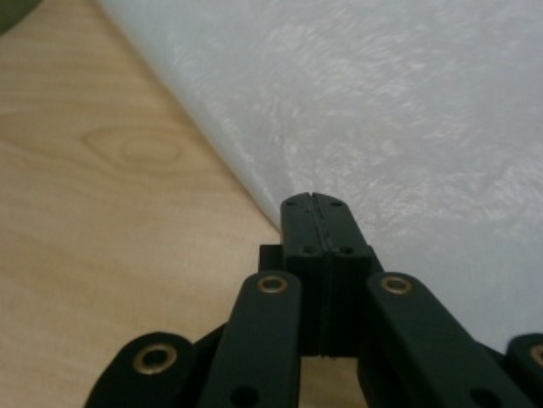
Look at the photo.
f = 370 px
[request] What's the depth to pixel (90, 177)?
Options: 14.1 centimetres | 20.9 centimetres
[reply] 14.1 centimetres
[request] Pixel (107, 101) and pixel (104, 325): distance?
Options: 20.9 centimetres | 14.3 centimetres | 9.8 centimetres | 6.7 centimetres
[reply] 9.8 centimetres
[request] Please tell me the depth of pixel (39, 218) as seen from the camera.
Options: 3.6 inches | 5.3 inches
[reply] 5.3 inches
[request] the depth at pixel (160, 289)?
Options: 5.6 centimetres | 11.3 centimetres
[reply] 11.3 centimetres
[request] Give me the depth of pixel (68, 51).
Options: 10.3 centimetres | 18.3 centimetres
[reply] 18.3 centimetres
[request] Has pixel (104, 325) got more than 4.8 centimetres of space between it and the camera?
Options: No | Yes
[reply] Yes
